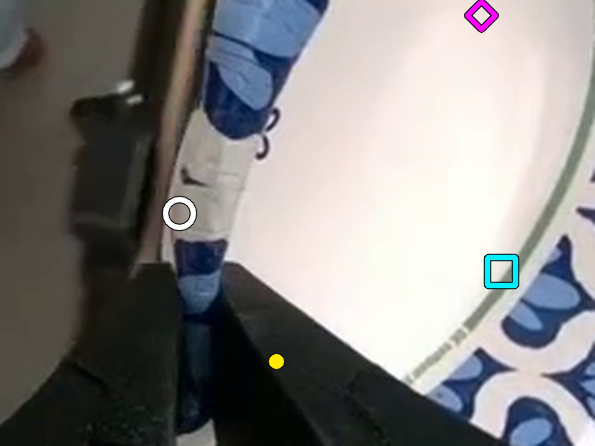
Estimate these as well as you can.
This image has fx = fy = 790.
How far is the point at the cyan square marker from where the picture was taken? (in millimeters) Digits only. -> 188
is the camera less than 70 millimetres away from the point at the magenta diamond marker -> nope
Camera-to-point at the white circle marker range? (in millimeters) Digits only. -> 95
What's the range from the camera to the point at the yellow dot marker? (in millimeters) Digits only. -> 78
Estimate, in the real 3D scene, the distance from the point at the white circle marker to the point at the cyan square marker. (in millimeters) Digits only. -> 111
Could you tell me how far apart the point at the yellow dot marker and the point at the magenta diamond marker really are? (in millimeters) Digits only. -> 107
